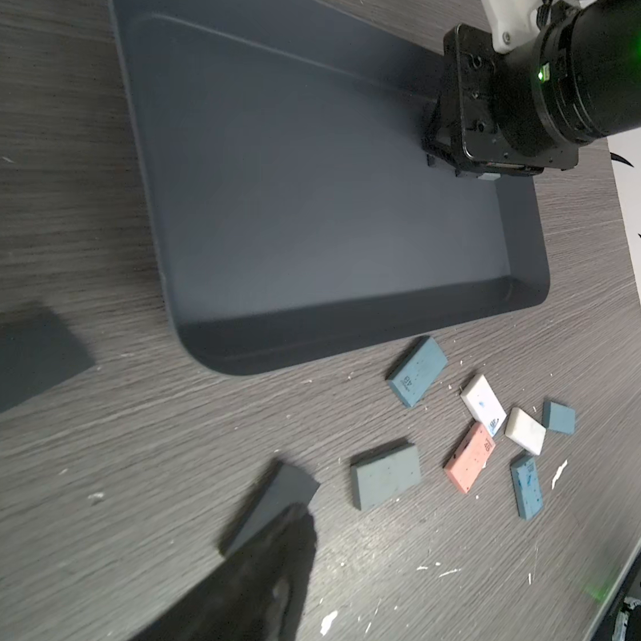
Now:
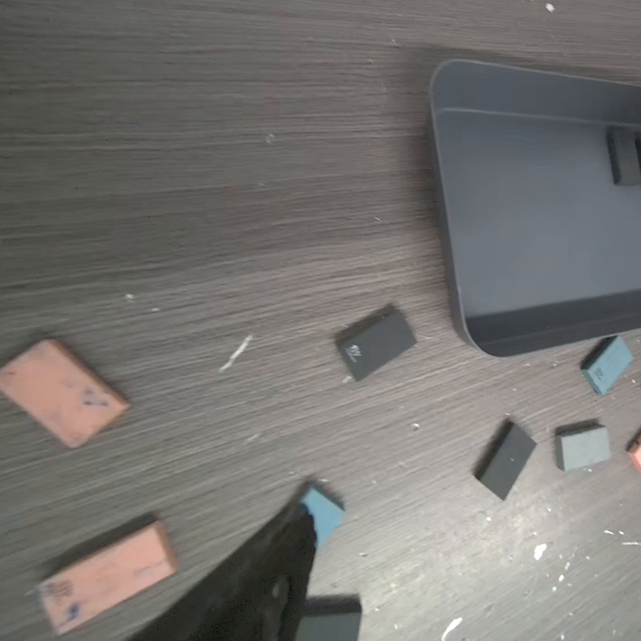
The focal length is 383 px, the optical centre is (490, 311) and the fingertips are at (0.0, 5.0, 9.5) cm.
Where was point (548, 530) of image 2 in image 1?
[341, 591]
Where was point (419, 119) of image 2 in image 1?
[102, 18]
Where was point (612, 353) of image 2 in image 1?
[423, 357]
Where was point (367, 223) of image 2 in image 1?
out of view
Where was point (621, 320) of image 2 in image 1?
[433, 318]
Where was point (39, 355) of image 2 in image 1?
out of view
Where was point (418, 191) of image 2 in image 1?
[105, 128]
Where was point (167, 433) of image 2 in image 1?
out of view
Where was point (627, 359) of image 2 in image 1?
[441, 363]
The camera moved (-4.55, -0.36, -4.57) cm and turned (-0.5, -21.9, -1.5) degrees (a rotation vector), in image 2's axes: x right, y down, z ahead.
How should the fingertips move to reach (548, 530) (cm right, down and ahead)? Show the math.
Same point in image 1: (341, 591)
Lens distortion: small
Without the rotation = (341, 591) rotated by (0.5, 21.9, 1.5) degrees = (488, 565)
Parallax in x = 488 − 548 = -60 px
Pixels from centre = 488 − 490 = -2 px
Depth = (focal length × move right − pixels from centre × move ahead) ÷ parallax = (383 × (-4.55) − (-2) × (-4.57)) ÷ (-60) = (-1742.65 − 9.14) ÷ (-60) = -1751.79 ÷ (-60) = 29.2 cm
Right of the camera ≈ 4.5 cm
Down from the camera ≈ 15.7 cm
From the fingertips = (right, down, depth) − fingertips = (4.5, 15.7, 29.2) − (0.0, 5.0, 9.5) = (4.5, 10.7, 19.7) cm
Would the fingertips close on that exact spot? no
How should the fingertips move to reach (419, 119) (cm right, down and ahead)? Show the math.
Same point in image 1: (102, 18)
Lens distortion: small
Without the rotation = (102, 18) rotated by (0.5, 21.9, 1.5) degrees = (328, 76)
Parallax in x = 328 − 419 = -91 px
Pixels from centre = 328 − 490 = -162 px
Depth = (focal length × move right − pixels from centre × move ahead) ÷ parallax = (383 × (-4.55) − (-162) × (-4.57)) ÷ (-91) = (-1742.65 − 740.34) ÷ (-91) = -2482.99 ÷ (-91) = 27.3 cm
Right of the camera ≈ -5.0 cm
Down from the camera ≈ -12.8 cm
From the fingertips = (right, down, depth) − fingertips = (-5.0, -12.8, 27.3) − (0.0, 5.0, 9.5) = (-5.0, -17.8, 17.8) cm
Would the fingertips close on that exact spot? no
